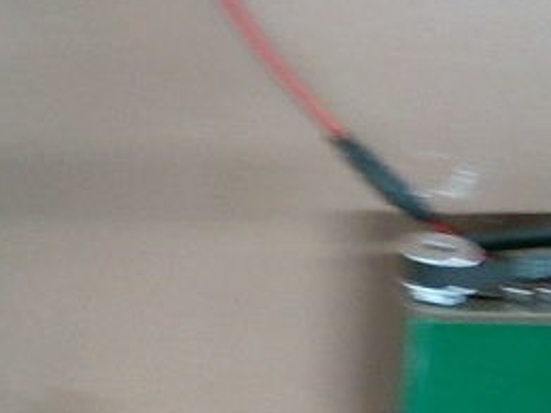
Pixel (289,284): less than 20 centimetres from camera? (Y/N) N
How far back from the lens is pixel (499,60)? 35.9 centimetres
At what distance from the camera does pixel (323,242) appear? 39.4 centimetres
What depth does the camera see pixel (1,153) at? 37.7 centimetres
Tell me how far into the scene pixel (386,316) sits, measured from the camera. 40.9 centimetres
